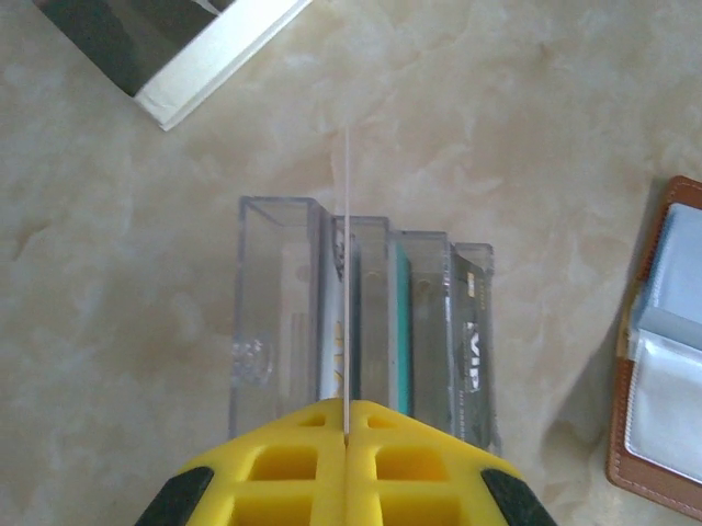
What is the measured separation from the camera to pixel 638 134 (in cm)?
23.2

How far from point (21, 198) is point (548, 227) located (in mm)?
295

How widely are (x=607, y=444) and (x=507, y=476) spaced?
18.8cm

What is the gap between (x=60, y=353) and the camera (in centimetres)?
23.0

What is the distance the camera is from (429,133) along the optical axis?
0.783 feet

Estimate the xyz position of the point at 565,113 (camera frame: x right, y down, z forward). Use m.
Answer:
(0.122, -0.085, 0.236)

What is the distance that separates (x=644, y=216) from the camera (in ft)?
0.74

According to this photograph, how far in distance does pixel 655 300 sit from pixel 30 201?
338mm

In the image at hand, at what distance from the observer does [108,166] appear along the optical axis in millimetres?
246

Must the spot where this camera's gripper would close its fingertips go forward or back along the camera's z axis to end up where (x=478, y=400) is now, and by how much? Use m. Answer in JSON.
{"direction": "forward", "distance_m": 0.098}

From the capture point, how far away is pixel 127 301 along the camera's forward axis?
232 mm

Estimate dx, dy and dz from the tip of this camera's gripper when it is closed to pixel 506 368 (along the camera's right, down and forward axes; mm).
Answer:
(81, 17, 122)

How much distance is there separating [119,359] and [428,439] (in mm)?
206

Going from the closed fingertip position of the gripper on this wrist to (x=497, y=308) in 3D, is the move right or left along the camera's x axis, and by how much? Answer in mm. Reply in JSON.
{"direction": "right", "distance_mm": 78}

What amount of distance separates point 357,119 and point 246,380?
6.51 inches

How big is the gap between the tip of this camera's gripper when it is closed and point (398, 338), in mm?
59

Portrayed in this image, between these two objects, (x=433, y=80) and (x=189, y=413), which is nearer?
(x=189, y=413)

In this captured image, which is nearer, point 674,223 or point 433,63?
point 674,223

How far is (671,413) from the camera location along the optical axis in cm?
19.2

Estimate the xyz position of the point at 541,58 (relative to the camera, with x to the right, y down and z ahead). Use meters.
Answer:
(0.112, -0.118, 0.242)

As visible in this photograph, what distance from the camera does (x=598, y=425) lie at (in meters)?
0.21

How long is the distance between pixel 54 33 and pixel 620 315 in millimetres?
364

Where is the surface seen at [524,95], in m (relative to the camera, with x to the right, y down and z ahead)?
(0.101, -0.095, 0.239)

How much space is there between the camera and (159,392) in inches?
8.79
